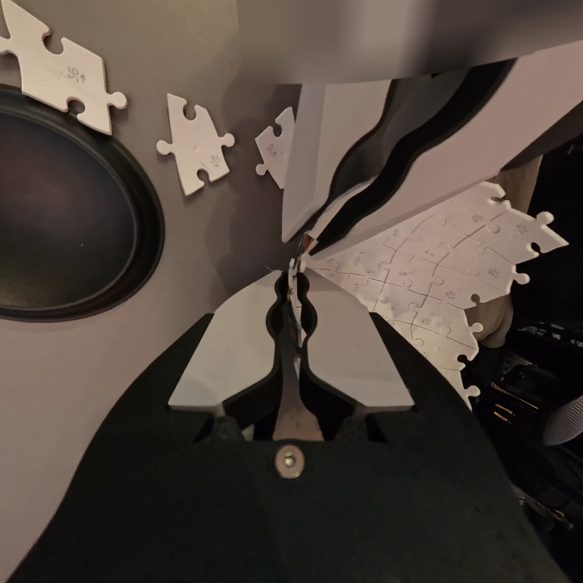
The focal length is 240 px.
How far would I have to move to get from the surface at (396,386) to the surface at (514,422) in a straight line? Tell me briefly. Around 57.2 inches.
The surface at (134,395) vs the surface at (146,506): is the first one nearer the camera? No
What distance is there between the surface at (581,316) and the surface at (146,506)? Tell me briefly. Around 15.0 inches.
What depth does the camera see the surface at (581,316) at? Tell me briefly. The surface at (581,316) sits about 9.8 inches away.
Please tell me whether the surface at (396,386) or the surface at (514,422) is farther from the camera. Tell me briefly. The surface at (514,422) is the farther one.
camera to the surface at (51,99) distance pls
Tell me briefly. Looks like 3.6 inches.
